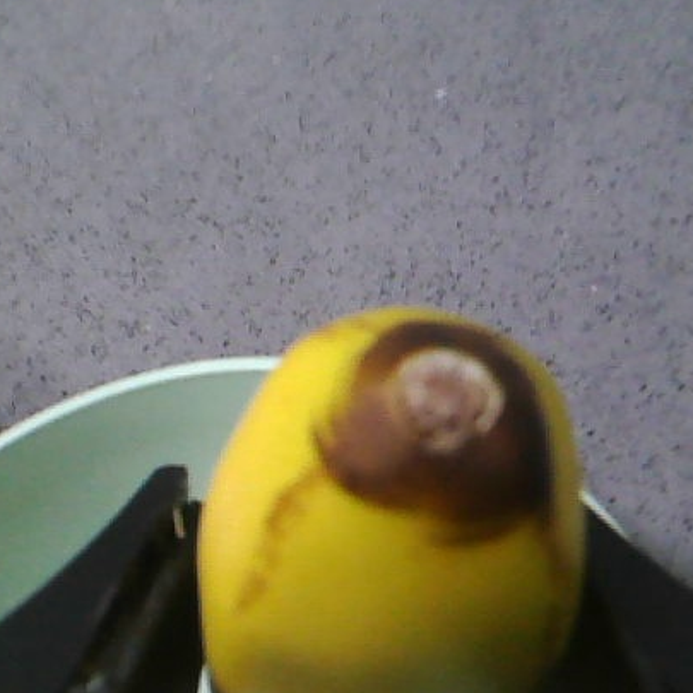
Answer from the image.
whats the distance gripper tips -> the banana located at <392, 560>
The banana located at <392, 560> is 51 mm away.
